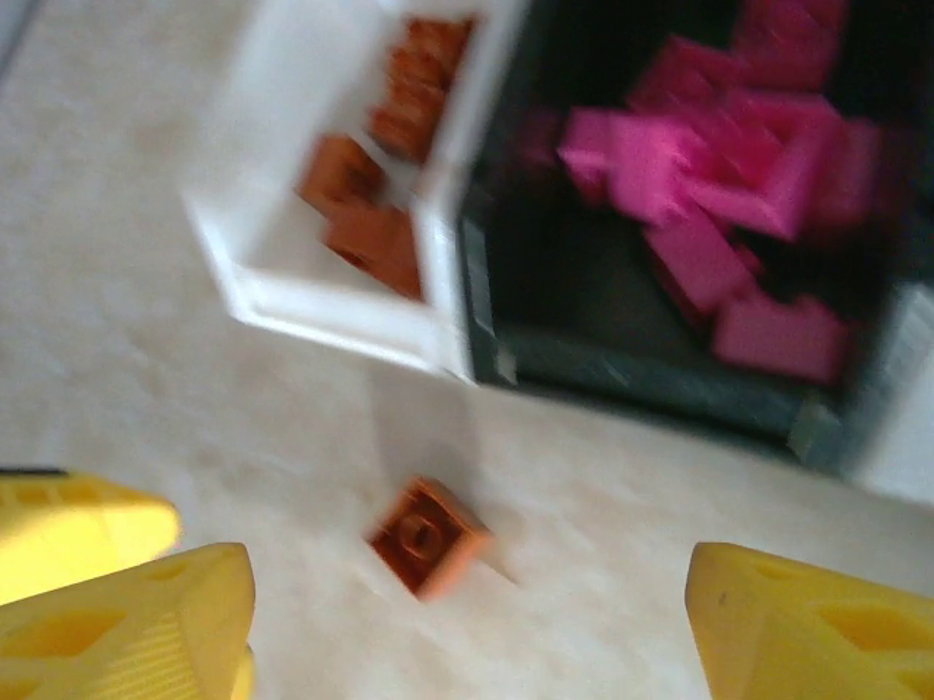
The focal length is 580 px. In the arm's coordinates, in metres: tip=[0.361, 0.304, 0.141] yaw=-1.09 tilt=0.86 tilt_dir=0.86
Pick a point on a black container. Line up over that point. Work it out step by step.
Black container: pixel (572, 317)
Going straight down, the gripper lands at: (609, 562)
Error right in the image ≈ -0.005 m
Error up in the image ≈ 0.092 m
Image right, in the arm's axes = (cos(yaw), sin(yaw)) = (cos(-1.09), sin(-1.09)) = (0.462, -0.887)
Image up, in the arm's axes = (-sin(yaw), cos(yaw)) = (0.887, 0.462)
Move = error right × image right + error up × image up = -0.005 × (0.462, -0.887) + 0.092 × (0.887, 0.462) = (0.079, 0.047) m
Goal = tip + move = (0.361, 0.304) + (0.079, 0.047) = (0.440, 0.351) m
Distance to move = √(0.079² + 0.047²) = 0.092 m
Already lined up (within 0.02 m)? 0.092 ≥ 0.02, so no
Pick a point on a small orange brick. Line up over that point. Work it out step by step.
Small orange brick: pixel (429, 538)
Going straight down, the gripper lands at: (609, 562)
Error right in the image ≈ -0.059 m
Error up in the image ≈ 0.008 m
Image right, in the arm's axes = (cos(yaw), sin(yaw)) = (cos(-1.09), sin(-1.09)) = (0.462, -0.887)
Image up, in the arm's axes = (-sin(yaw), cos(yaw)) = (0.887, 0.462)
Move = error right × image right + error up × image up = -0.059 × (0.462, -0.887) + 0.008 × (0.887, 0.462) = (-0.020, 0.056) m
Goal = tip + move = (0.361, 0.304) + (-0.020, 0.056) = (0.341, 0.360) m
Distance to move = √((-0.020)² + 0.056²) = 0.059 m
Already lined up (within 0.02 m)? 0.059 ≥ 0.02, so no
